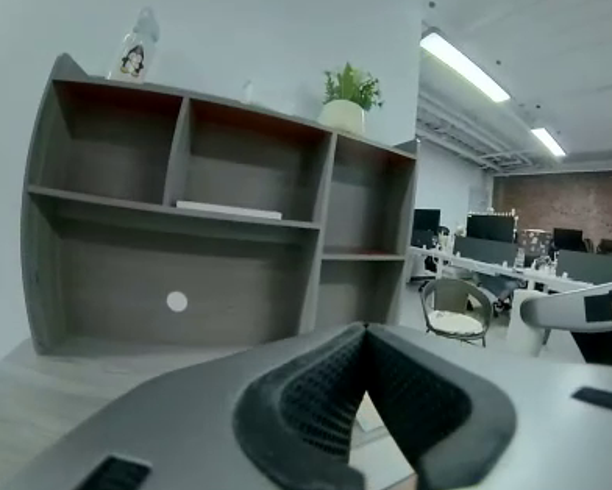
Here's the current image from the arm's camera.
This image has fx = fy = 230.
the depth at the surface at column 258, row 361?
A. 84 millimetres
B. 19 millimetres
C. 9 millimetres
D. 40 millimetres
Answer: A.
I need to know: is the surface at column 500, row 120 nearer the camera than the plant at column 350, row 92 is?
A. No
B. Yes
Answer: A.
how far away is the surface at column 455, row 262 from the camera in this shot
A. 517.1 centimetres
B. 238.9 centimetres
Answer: B.
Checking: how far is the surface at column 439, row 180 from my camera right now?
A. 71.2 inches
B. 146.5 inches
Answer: B.
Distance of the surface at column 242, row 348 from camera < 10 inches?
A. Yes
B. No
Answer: B.
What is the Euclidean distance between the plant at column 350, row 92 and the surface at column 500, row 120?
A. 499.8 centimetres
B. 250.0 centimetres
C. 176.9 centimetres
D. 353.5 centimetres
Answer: D.
